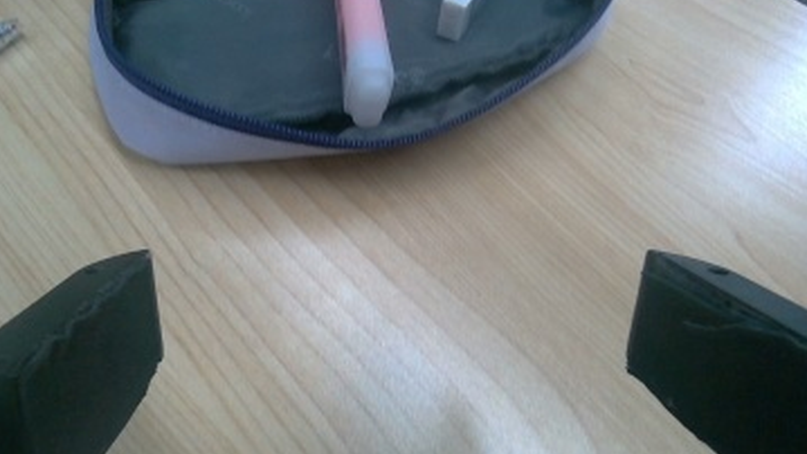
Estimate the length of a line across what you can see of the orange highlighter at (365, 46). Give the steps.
Physical size ≈ 1.7 cm
Opposite edges: (341, 49), (388, 45)
Apparent size = √((388 - 341)² + (49 - 45)²) = 47 px
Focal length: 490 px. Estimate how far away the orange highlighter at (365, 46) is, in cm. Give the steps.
Depth = focal length · physical size / apparent size = 490 · 1.7 / 47 = 17.7 cm
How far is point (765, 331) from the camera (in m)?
0.06
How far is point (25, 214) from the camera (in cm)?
16.9
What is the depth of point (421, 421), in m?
0.14
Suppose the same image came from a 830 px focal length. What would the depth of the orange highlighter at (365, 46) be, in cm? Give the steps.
Depth = focal length · physical size / apparent size = 830 · 1.7 / 47 = 30.0 cm
